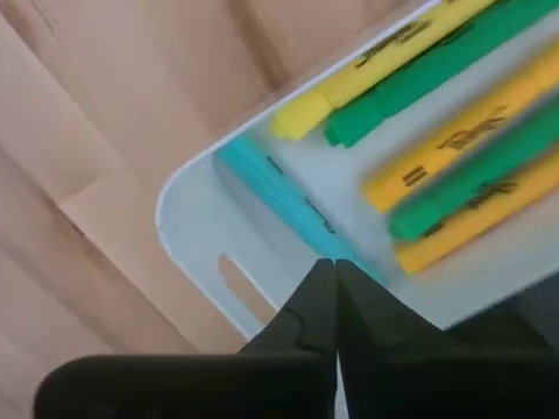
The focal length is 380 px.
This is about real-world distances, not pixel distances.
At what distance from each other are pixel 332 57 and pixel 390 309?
0.15m

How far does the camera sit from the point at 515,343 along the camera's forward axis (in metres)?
0.18

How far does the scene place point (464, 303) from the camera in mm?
202

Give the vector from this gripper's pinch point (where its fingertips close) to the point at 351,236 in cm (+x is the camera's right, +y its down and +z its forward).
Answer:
(2.7, -0.3, 11.4)

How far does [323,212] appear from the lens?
216 millimetres

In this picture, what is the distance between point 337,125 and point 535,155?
0.11m

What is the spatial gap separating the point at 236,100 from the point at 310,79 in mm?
39

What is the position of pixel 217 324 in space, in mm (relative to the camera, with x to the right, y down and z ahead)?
(-41, 76, 250)

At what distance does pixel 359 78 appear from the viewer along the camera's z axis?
0.18 meters

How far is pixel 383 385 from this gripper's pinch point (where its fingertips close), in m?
0.05

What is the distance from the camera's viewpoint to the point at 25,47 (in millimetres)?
181

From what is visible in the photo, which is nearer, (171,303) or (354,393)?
(354,393)

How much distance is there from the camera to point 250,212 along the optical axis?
217 millimetres

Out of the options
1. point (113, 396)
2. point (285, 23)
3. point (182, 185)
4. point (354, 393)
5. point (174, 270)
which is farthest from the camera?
point (174, 270)

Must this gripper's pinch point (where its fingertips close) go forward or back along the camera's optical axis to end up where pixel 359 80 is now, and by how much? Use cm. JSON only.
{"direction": "forward", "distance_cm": 7.0}

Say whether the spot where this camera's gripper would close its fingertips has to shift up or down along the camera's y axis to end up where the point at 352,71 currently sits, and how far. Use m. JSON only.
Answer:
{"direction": "up", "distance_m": 0.084}

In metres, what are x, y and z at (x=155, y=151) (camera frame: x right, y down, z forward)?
(-0.065, -0.030, 0.202)

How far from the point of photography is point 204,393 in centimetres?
3.6

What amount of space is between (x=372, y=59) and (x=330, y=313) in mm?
141

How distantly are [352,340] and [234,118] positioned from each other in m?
0.14

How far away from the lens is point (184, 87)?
7.45 inches

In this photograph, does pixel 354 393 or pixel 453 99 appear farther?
pixel 453 99

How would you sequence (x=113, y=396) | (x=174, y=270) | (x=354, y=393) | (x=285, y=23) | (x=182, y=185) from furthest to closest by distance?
(x=174, y=270) → (x=182, y=185) → (x=285, y=23) → (x=354, y=393) → (x=113, y=396)

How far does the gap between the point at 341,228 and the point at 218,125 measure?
9.0 cm

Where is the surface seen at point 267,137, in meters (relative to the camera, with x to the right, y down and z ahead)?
(-0.006, -0.037, 0.197)

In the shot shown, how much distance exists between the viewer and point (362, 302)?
7.6 centimetres

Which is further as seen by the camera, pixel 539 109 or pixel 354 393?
pixel 539 109
